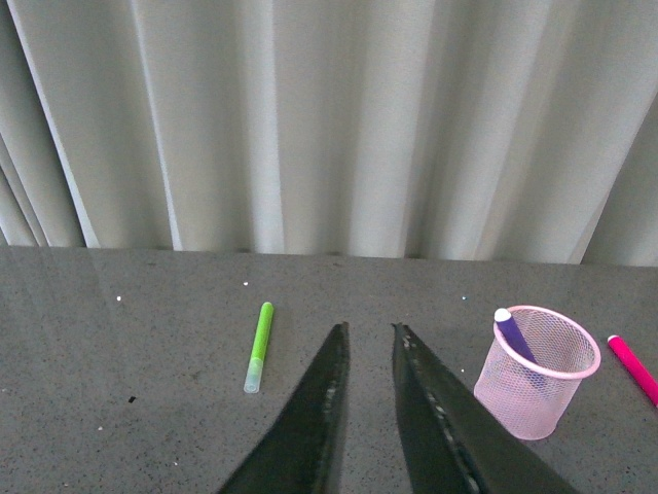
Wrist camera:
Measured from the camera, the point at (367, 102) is 53.9 cm away.
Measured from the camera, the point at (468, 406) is 7.0 cm away.
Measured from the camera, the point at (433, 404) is 7.0 cm away.
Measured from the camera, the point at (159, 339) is 48.2 cm away.
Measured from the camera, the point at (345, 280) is 60.4 cm away.
